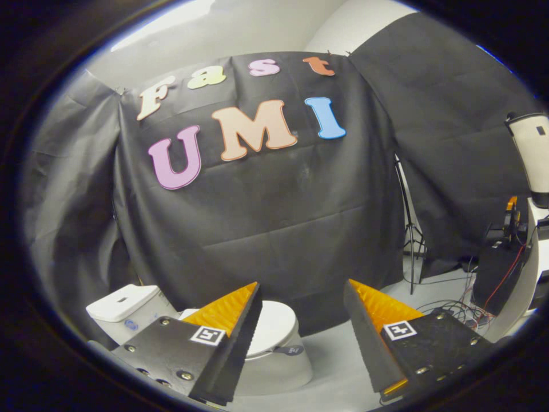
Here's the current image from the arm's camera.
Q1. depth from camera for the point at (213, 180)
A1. Roughly 80.2 cm

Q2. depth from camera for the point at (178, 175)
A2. Roughly 80.1 cm

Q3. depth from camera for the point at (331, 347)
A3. Roughly 53.2 cm

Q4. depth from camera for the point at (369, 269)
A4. Roughly 80.4 cm

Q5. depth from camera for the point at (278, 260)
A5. Roughly 78.6 cm

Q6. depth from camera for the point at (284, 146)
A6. Roughly 81.9 cm

